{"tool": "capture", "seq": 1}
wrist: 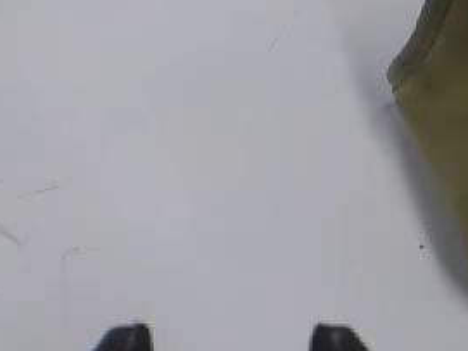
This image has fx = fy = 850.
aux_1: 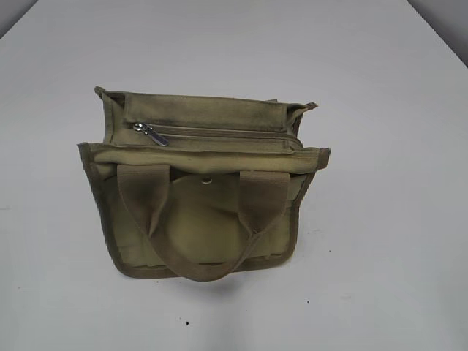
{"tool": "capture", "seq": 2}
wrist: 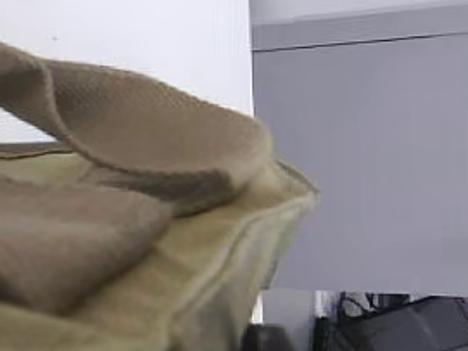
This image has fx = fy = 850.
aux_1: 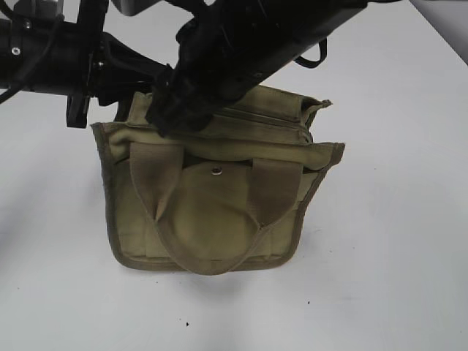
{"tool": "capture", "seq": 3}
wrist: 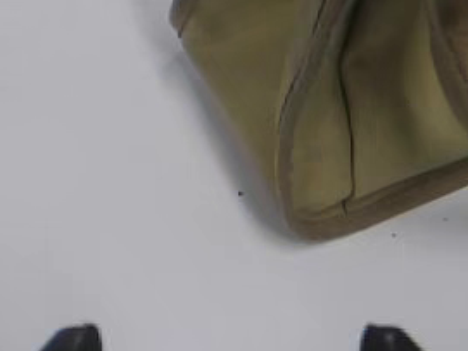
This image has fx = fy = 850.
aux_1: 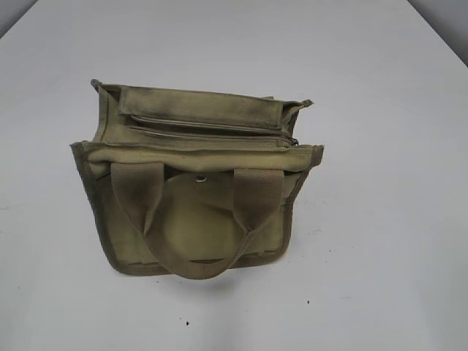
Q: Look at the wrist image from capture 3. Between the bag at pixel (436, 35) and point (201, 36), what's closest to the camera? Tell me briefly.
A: The bag at pixel (436, 35).
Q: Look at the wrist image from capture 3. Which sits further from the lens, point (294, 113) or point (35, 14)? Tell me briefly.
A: Looks like point (35, 14).
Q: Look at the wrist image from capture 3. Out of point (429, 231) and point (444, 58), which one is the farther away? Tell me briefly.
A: Looks like point (429, 231).
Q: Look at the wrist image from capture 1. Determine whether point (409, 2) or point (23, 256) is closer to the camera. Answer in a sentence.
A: It looks like point (23, 256) is nearer.
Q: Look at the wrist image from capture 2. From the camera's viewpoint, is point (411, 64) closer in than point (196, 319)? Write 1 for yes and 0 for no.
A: 0
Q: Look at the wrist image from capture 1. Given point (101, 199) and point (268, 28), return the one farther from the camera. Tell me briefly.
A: Looks like point (268, 28).
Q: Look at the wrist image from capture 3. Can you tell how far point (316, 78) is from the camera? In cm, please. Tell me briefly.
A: Around 33.0 centimetres.
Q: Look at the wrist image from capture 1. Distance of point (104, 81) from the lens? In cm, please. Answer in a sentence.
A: It's about 49.9 centimetres away.
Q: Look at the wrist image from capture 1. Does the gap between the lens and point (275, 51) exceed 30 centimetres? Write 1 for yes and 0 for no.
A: 1
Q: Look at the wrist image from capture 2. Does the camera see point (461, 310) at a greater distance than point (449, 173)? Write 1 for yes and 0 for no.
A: 1
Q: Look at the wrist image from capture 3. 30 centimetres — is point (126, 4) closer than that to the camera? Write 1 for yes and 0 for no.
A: 0
